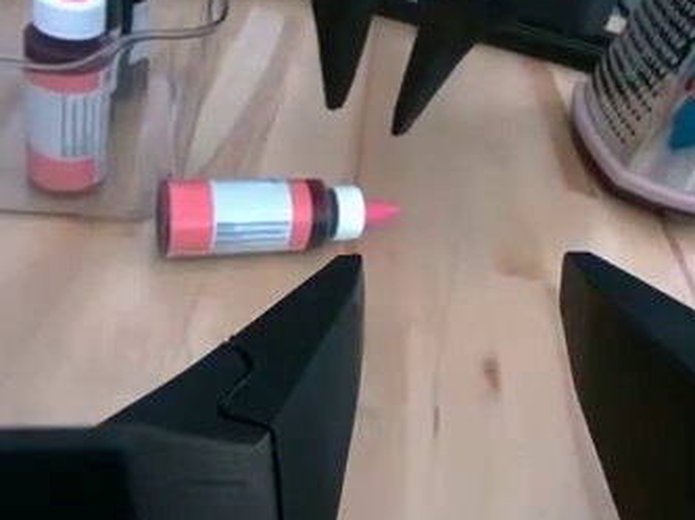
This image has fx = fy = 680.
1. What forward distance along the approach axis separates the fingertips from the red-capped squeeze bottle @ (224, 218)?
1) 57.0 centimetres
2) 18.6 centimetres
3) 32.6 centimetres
2) 18.6 centimetres
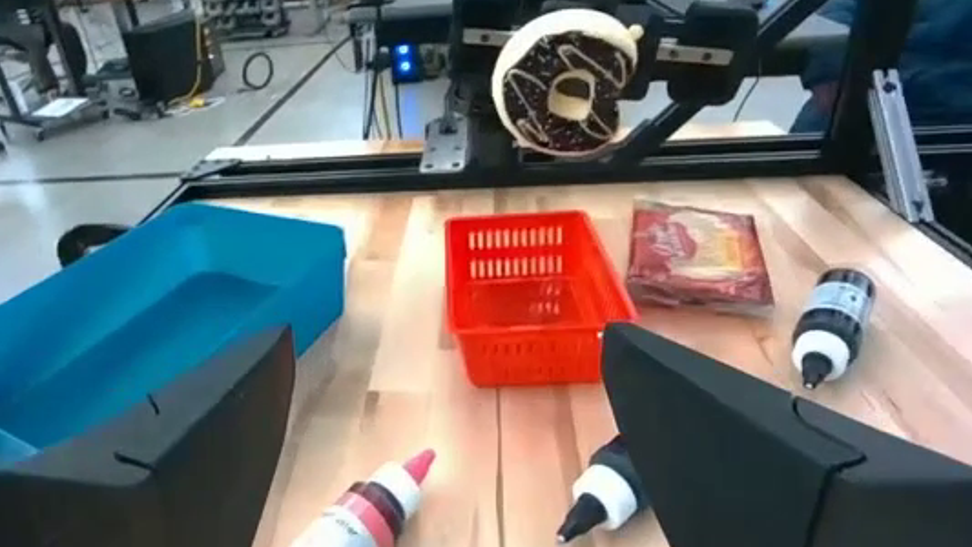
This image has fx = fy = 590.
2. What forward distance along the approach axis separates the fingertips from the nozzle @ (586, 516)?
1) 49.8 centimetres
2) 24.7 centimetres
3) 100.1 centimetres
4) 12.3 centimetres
4) 12.3 centimetres
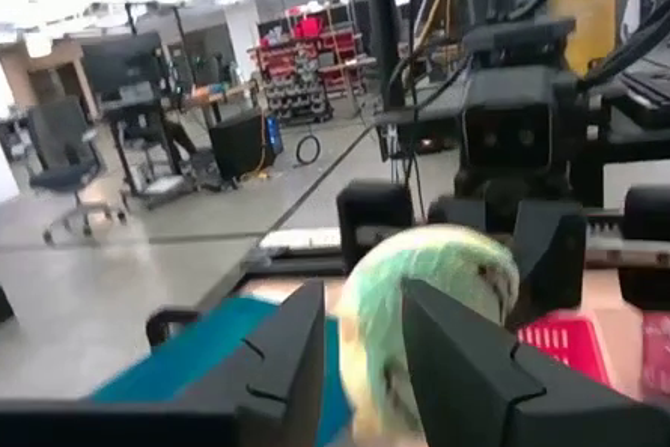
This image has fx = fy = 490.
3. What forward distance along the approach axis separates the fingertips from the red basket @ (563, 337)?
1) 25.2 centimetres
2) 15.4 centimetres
1) 25.2 centimetres
